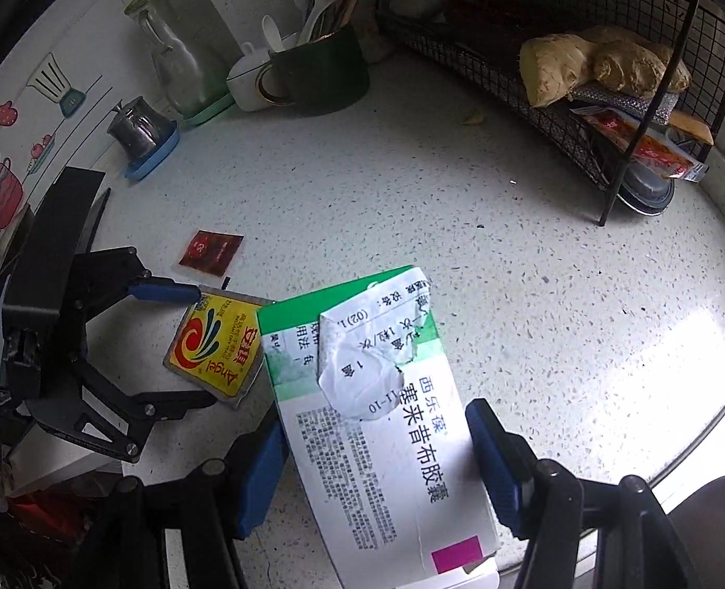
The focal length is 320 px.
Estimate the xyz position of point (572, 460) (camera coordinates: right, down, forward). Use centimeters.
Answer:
(11.0, 8.5, 12.3)

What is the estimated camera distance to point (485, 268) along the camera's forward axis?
184mm

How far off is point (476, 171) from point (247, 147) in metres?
0.26

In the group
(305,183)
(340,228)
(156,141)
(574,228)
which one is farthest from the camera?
(156,141)

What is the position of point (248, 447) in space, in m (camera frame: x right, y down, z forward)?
(-0.035, 0.045, 0.084)

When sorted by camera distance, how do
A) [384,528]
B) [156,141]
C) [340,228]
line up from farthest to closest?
[156,141] → [340,228] → [384,528]

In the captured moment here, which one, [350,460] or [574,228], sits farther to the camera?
[574,228]

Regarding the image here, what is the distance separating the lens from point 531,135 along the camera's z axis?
22.4cm

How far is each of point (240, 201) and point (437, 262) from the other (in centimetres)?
20.0

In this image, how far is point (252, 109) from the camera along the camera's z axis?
1.194 ft

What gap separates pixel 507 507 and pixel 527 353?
108 mm

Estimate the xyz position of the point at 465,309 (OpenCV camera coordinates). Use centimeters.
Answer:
(5.9, 0.8, 17.6)

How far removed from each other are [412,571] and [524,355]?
0.407ft

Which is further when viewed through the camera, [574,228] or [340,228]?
[340,228]

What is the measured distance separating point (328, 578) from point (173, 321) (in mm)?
232

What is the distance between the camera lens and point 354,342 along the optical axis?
0.356 feet

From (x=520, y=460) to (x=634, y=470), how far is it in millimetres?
123

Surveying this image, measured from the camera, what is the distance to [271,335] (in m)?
0.11

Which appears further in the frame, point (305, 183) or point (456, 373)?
point (305, 183)

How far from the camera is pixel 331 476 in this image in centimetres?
9.1

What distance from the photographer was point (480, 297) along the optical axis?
0.18 metres

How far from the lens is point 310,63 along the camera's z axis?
255mm

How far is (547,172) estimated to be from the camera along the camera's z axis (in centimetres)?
20.3
